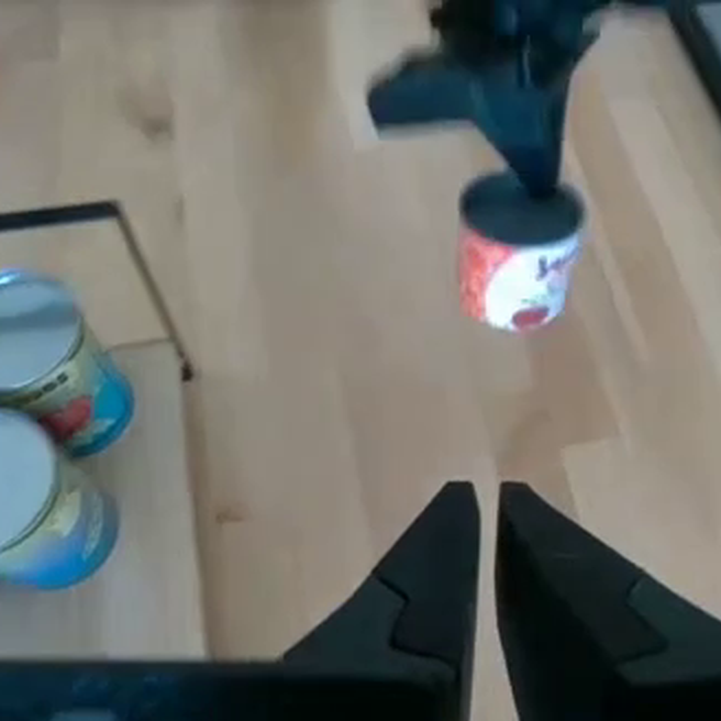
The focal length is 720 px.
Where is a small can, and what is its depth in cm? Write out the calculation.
Location: (20, 352)
Endpoints: (9, 406), (78, 310)
Size in the image = √((78 − 9)² + (406 − 310)²) = 118 px
Physical size ≈ 5.7 cm
Depth = focal length × physical size ÷ size in the image = 720 × 5.7 ÷ 118 = 34.8 cm
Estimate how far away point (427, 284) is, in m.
0.547
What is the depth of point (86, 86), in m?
0.602
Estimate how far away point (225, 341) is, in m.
0.514
